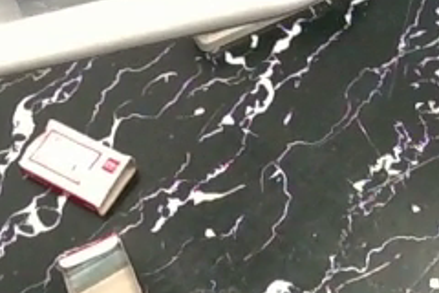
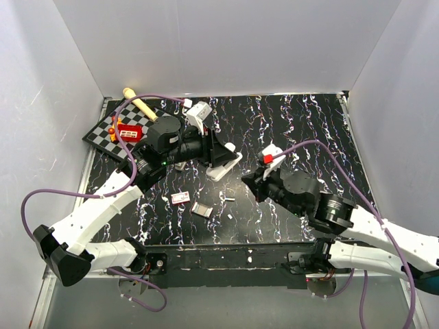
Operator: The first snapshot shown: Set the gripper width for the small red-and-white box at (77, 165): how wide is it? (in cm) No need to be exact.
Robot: 4 centimetres
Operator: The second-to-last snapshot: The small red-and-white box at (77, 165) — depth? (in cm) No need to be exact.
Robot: 46 centimetres
